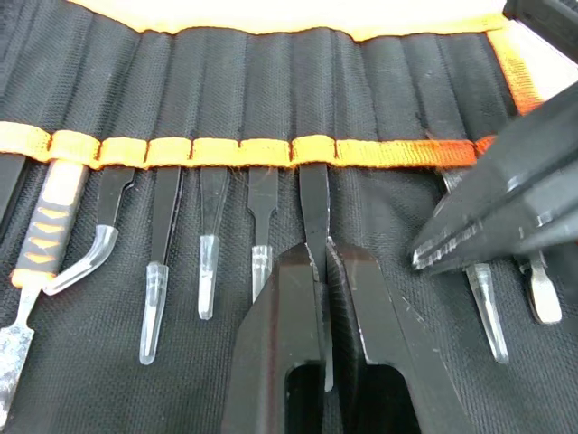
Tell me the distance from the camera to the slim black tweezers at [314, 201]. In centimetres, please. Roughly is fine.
11 centimetres

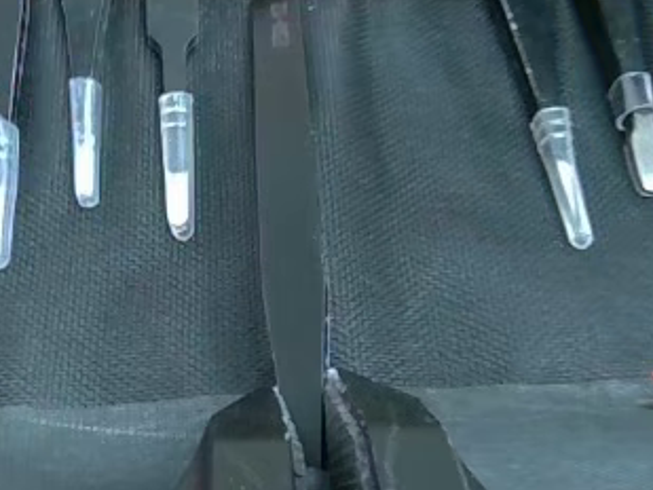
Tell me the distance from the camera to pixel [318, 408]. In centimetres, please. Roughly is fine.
10 centimetres

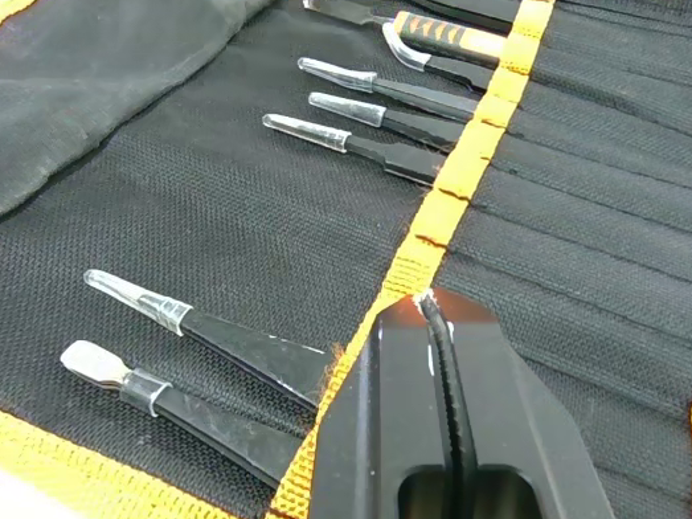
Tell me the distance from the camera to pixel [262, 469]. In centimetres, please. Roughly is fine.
9 centimetres

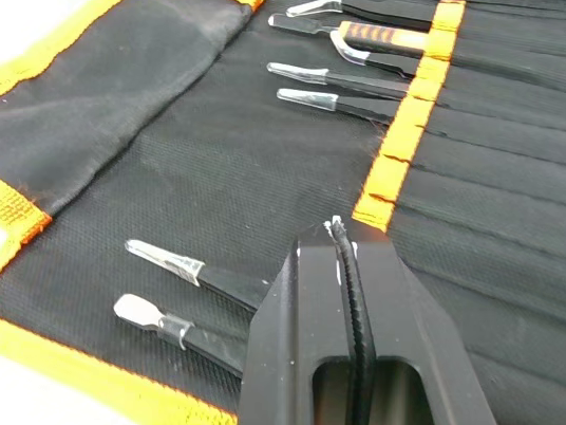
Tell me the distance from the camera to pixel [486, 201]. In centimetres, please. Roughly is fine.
12 centimetres

